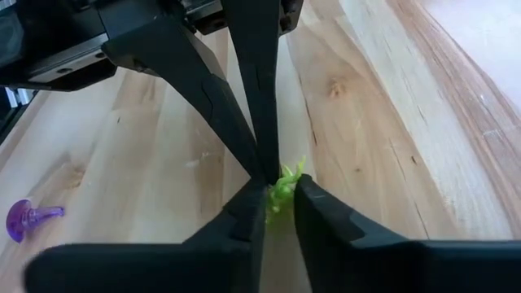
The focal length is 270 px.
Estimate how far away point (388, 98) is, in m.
0.130
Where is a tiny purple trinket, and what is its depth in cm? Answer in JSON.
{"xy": [26, 216], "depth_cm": 14.0}
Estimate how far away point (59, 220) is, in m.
0.141
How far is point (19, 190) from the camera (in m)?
0.165
